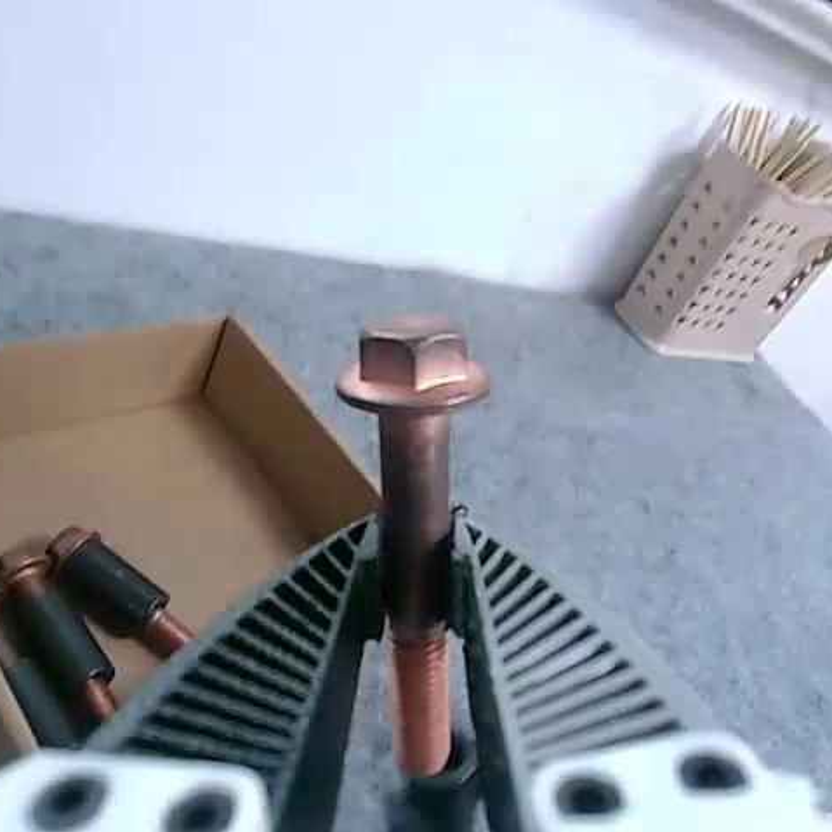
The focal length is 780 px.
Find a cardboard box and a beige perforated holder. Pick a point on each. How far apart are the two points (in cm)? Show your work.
Cardboard box: at (164, 438), depth ~ 36.0 cm
Beige perforated holder: at (744, 247), depth ~ 59.8 cm
Gap in the image plane ~ 38.1 cm
Depth gap = 59.8 - 36.0 = 23.8 cm
Total distance = sqrt(gap in the image plane**2 + depth gap**2) = sqrt(38.1**2 + 23.8**2) = 44.9 cm
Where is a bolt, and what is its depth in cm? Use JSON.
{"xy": [103, 582], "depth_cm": 27.8}
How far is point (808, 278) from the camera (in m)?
0.658
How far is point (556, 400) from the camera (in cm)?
53.0
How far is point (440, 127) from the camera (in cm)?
49.9
